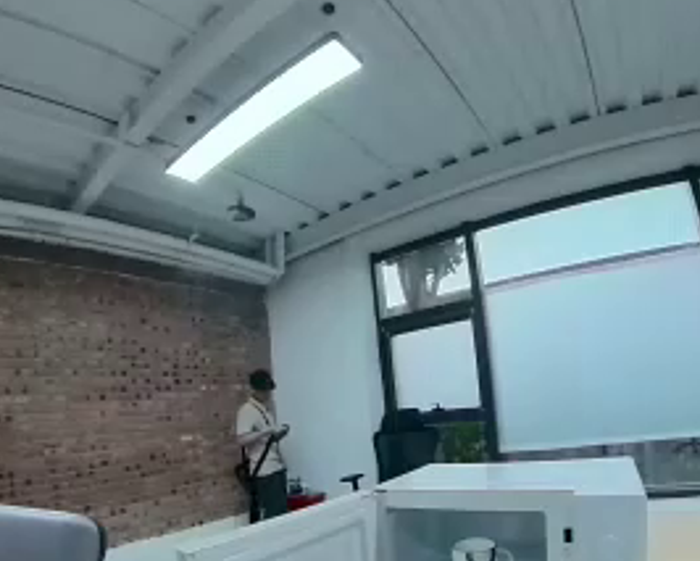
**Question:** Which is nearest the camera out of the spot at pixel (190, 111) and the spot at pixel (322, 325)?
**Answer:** the spot at pixel (190, 111)

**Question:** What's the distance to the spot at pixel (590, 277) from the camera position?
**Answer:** 253 centimeters

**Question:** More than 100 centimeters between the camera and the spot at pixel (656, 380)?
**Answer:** yes

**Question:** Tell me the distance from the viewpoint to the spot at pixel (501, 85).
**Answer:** 223 centimeters

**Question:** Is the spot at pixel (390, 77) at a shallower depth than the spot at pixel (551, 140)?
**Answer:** yes

